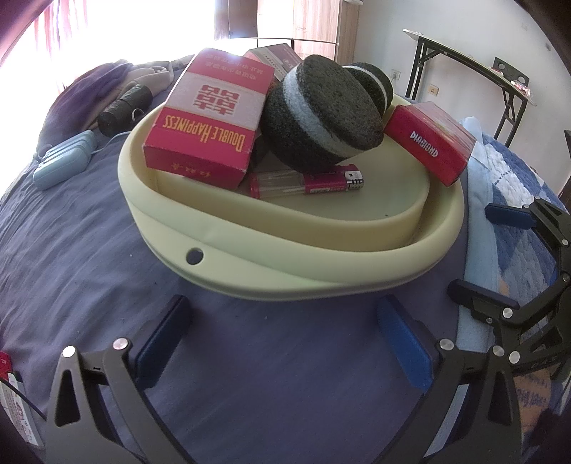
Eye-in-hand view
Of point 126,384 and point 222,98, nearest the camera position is point 126,384.
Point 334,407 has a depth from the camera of 8.2 cm.
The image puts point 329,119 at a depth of 8.9 cm.
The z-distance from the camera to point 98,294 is 10.0 cm.
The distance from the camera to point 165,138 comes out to 8.1 cm.
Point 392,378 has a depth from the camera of 8.8 cm.
